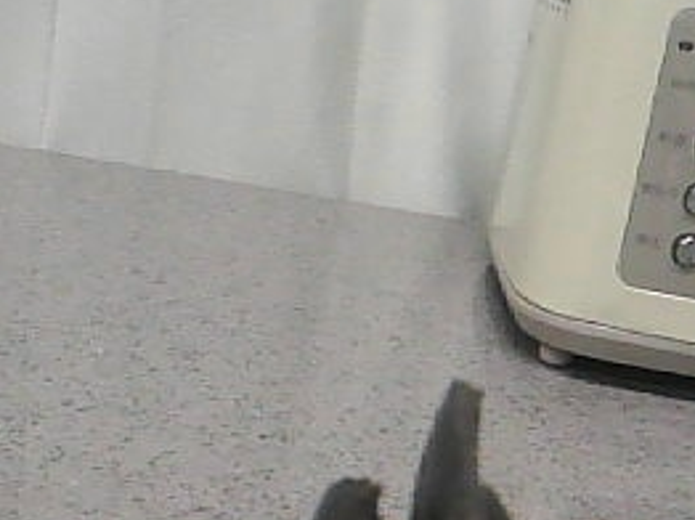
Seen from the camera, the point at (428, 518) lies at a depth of 10cm.
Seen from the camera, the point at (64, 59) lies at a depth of 77cm.
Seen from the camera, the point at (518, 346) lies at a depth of 56cm.
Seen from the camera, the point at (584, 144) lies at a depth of 50cm.
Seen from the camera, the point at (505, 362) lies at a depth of 53cm.
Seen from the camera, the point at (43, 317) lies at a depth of 51cm.
